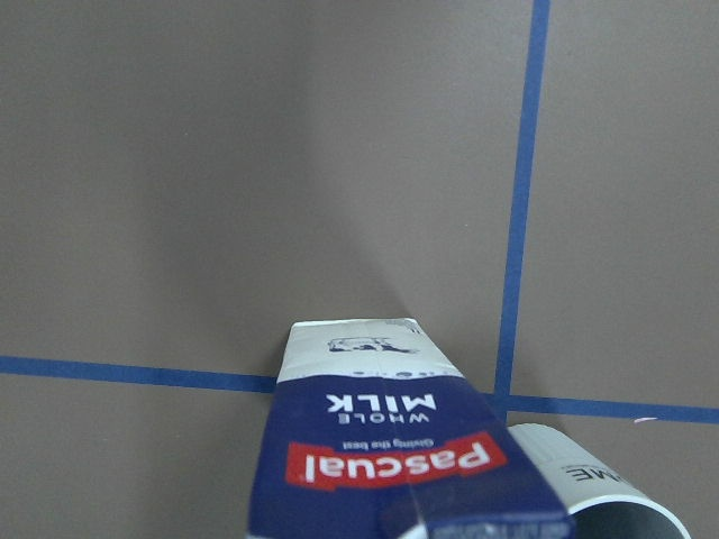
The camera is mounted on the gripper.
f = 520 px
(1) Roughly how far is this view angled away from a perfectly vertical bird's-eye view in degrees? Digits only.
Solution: 6
